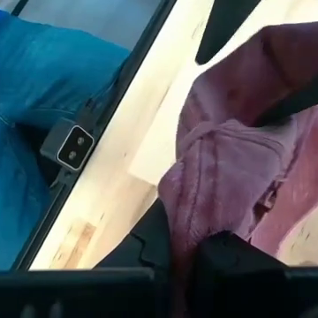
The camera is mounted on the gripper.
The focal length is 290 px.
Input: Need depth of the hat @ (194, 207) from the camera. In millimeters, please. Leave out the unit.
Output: 82
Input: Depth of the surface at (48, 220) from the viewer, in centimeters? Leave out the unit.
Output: 33.3
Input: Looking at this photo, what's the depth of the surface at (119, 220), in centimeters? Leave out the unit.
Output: 31.4
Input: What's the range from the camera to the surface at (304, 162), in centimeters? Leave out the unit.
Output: 15.3
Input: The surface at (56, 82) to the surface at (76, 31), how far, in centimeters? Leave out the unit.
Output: 13.1
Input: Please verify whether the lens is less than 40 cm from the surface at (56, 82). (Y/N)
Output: N.
